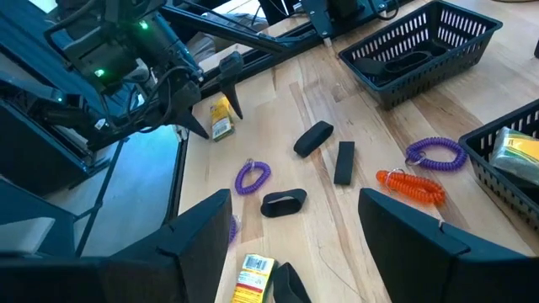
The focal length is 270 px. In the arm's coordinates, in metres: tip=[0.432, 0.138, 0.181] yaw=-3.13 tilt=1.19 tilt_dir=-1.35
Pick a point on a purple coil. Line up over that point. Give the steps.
Purple coil: at (414, 151)
Going straight down, the gripper lands: below the image
Offset right in the image ≈ 0.071 m
Offset up in the image ≈ 0.149 m
Image right, in the arm's axes = (cos(yaw), sin(yaw)) = (cos(-3.13), sin(-3.13)) = (-1.000, -0.012)
Image up, in the arm's axes = (-sin(yaw), cos(yaw)) = (0.012, -1.000)
Move = offset right × image right + offset up × image up = 0.071 × (-1.000, -0.012) + 0.149 × (0.012, -1.000) = (-0.069, -0.150) m
New position = tip + move = (0.432, 0.138) + (-0.069, -0.150) = (0.363, -0.012) m
Length of the move = √((-0.069)² + (-0.150)²) = 0.165 m
Lined up before moving (within 0.02 m)? 0.165 ≥ 0.02, so no
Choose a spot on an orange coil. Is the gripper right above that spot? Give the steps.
Orange coil: at (414, 186)
Going straight down, the gripper lands: below the image
Offset right in the image ≈ 0.056 m
Offset up in the image ≈ 0.106 m
Image right, in the arm's axes = (cos(yaw), sin(yaw)) = (cos(-3.13), sin(-3.13)) = (-1.000, -0.012)
Image up, in the arm's axes = (-sin(yaw), cos(yaw)) = (0.012, -1.000)
Move = offset right × image right + offset up × image up = 0.056 × (-1.000, -0.012) + 0.106 × (0.012, -1.000) = (-0.055, -0.107) m
New position = tip + move = (0.432, 0.138) + (-0.055, -0.107) = (0.377, 0.031) m
Length of the move = √((-0.055)² + (-0.107)²) = 0.120 m
Lined up (within 0.02 m)? 0.120 ≥ 0.02, so no
